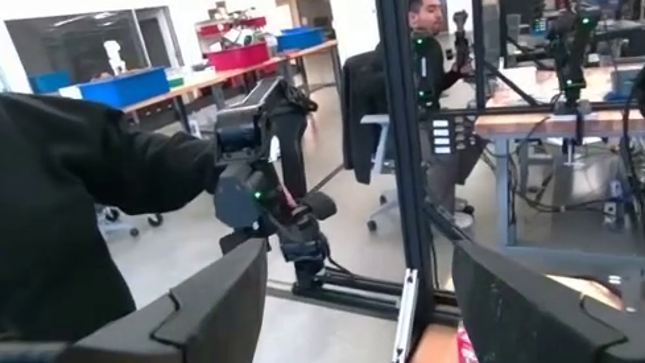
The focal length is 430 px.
Prompt: Tell me how far into the scene point x=356, y=236 sits, measured from the camera. I need it in metres.
Response: 2.78 m.

Prompt: Tell me how far into the scene point x=422, y=128 sits, measured from the camera. I need it in metres.
Response: 2.14 m.

Prompt: Tell me how far into the scene point x=140, y=292 sits, measured from the camera. I need it in metres.
Response: 2.61 m.

Prompt: Tell me how far into the scene point x=492, y=215 sits, measured from the camera. I need it in metres.
Response: 2.58 m.

